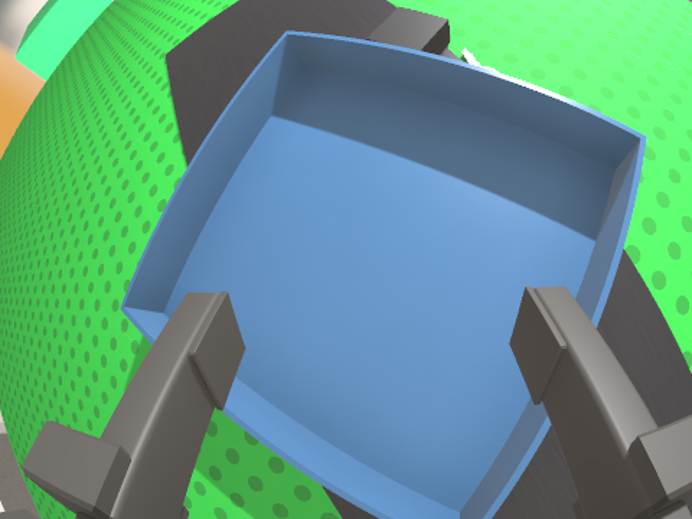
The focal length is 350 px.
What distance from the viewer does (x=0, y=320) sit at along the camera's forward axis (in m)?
0.389

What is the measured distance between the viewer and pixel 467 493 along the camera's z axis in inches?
6.03

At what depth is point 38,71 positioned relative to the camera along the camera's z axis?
2.048ft

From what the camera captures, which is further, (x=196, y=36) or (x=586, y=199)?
(x=196, y=36)

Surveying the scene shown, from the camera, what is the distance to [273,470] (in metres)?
0.195

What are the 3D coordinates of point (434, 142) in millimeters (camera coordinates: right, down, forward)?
(56, -75, 207)

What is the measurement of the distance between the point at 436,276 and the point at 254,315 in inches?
4.60

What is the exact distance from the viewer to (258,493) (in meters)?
0.194

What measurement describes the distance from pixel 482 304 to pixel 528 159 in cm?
9.5

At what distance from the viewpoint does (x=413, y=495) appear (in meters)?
0.157

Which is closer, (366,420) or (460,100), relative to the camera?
(366,420)

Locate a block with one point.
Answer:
[414, 30]

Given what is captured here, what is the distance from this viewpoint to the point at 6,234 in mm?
442

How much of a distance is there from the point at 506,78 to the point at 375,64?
0.093 metres

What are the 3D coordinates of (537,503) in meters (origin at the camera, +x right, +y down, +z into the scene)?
(0.105, 0.142, 0.141)

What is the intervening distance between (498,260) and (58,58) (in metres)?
1.217

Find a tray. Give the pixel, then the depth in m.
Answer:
[391,261], 0.198 m

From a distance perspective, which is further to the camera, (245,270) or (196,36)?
(196,36)

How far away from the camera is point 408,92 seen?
22.2cm
